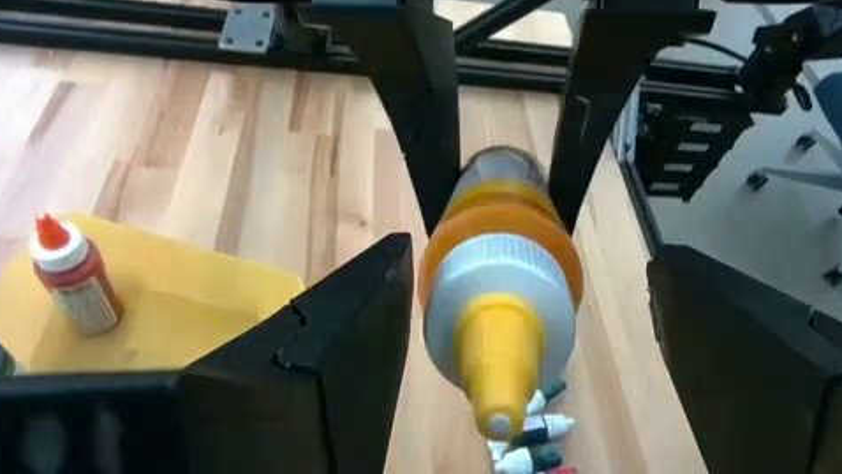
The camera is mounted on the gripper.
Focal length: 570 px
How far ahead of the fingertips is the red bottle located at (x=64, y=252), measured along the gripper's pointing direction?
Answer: around 210mm
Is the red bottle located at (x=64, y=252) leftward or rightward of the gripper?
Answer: left
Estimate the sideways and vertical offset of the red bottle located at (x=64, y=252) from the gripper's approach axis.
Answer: left 270mm / down 115mm
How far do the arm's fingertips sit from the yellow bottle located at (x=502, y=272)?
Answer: around 15mm
